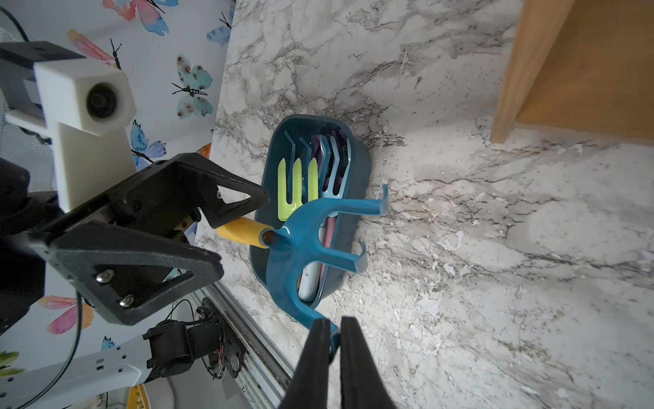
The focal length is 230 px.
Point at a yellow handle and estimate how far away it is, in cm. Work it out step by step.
Location: (244, 230)
Opposite edges: (240, 242), (246, 218)
Span in pixels = √((246 - 240)² + (242 - 218)²) = 25 px
Physical span ≈ 2.0 cm
Depth = focal length · physical span / span in pixels = 230 · 2.0 / 25 = 18.4 cm
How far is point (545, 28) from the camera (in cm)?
8.4
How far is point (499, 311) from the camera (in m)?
0.222
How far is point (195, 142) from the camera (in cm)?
67.6
